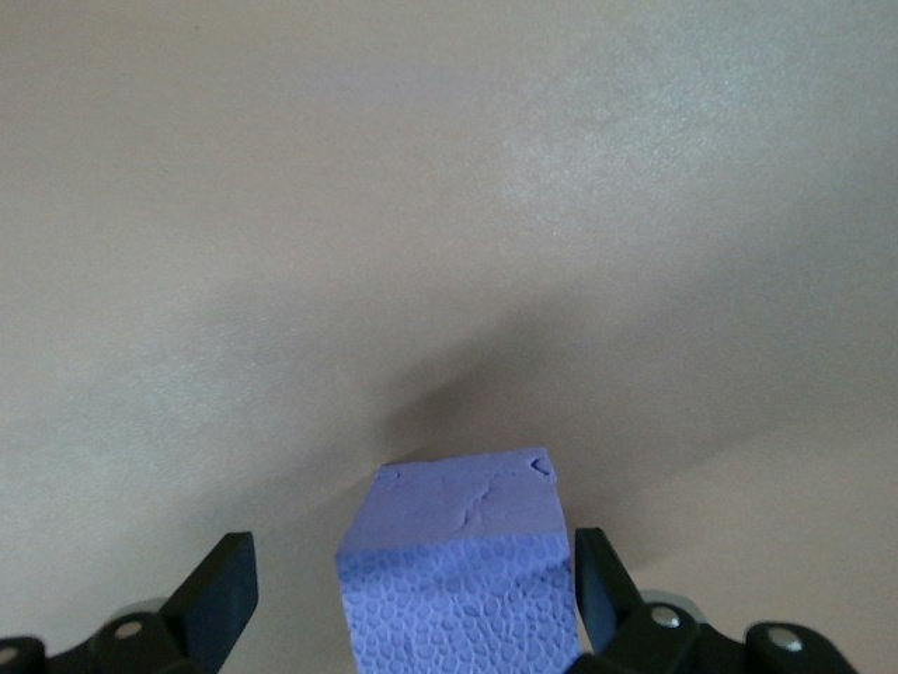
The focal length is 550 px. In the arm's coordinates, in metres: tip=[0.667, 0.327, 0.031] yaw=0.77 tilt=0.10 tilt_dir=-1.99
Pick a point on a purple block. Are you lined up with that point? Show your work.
Purple block: at (453, 558)
Where the gripper would land: (416, 536)
Error right in the picture: about 0.013 m
Error up in the picture: about 0.011 m (as if seen from straight overhead; perspective puts the point's pixel below the landing spot)
Picture right, in the arm's axes = (cos(yaw), sin(yaw)) = (cos(0.77), sin(0.77)) = (0.718, 0.696)
Picture up, in the arm's axes = (-sin(yaw), cos(yaw)) = (-0.696, 0.718)
Move = error right * picture right + error up * picture up = 0.013 * (0.718, 0.696) + 0.011 * (-0.696, 0.718) = (0.002, 0.017) m
Target = tip + move = (0.667, 0.327) + (0.002, 0.017) = (0.669, 0.344) m
Distance to move = sqrt(0.002^2 + 0.017^2) = 0.017 m
Lined up (within 0.02 m)? 0.017 < 0.02, so yes
